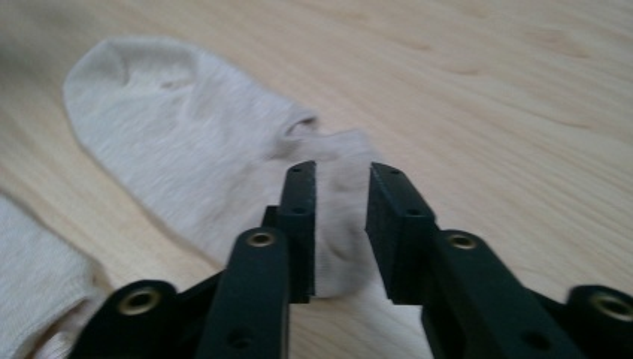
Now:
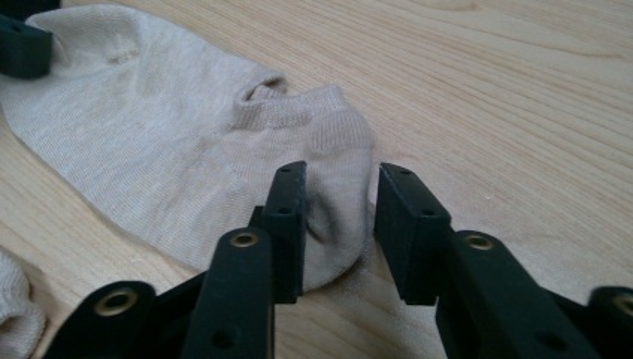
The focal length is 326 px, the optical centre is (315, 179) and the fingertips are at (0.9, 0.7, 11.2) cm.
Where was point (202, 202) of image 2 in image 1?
[244, 217]
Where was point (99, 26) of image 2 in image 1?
[160, 55]
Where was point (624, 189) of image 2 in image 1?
[587, 237]
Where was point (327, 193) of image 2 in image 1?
[353, 220]
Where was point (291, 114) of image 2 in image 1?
[325, 150]
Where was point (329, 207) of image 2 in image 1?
[353, 231]
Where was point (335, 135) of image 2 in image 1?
[360, 172]
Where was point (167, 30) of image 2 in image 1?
[221, 67]
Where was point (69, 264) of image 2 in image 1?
[126, 260]
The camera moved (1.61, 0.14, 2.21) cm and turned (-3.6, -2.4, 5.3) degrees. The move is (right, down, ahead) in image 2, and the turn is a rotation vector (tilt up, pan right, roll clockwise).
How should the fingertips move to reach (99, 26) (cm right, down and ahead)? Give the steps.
Match in image 1: (160, 55)
Lens distortion: small
Without the rotation = (160, 55) rotated by (3.6, 2.4, -5.3) degrees = (161, 48)
Shift in x = 161 − 99 = 62 px
Pixels from centre = 161 − 315 = -154 px
Depth = (focal length × move right − pixels from centre × move ahead) / shift = (326 × 1.61 − (-154) × 2.21) / 62 = (524.86 − (-340.34)) / 62 = 865.2 / 62 = 14.0 cm
Right of the camera = (x − centre x) × depth / focal length = (99 − 315) × 14.0 / 326 = -9.3 cm
Down from the camera = (y − centre y) × depth / focal length = (26 − 179) × 14.0 / 326 = -6.6 cm
Offset = (right, down, depth) − fingertips = (-9.3, -6.6, 14.0) − (0.9, 0.7, 11.2) = (-10.2, -7.3, 2.8) cm
Between the fingers? no
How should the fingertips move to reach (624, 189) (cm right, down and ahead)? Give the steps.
Match in image 1: (587, 237)
Lens distortion: small
Without the rotation = (587, 237) rotated by (3.6, 2.4, -5.3) degrees = (612, 191)
Shift in x = 612 − 624 = -12 px
Pixels from centre = 612 − 315 = 297 px
Depth = (focal length × move right − pixels from centre × move ahead) / shift = (326 × 1.61 − 297 × 2.21) / (-12) = (524.86 − 656.37) / (-12) = -131.51 / (-12) = 11.0 cm
Right of the camera = (x − centre x) × depth / focal length = (624 − 315) × 11.0 / 326 = 10.4 cm
Down from the camera = (y − centre y) × depth / focal length = (189 − 179) × 11.0 / 326 = 0.3 cm
Offset = (right, down, depth) − fingertips = (10.4, 0.3, 11.0) − (0.9, 0.7, 11.2) = (9.5, -0.4, -0.2) cm
Between the fingers? no
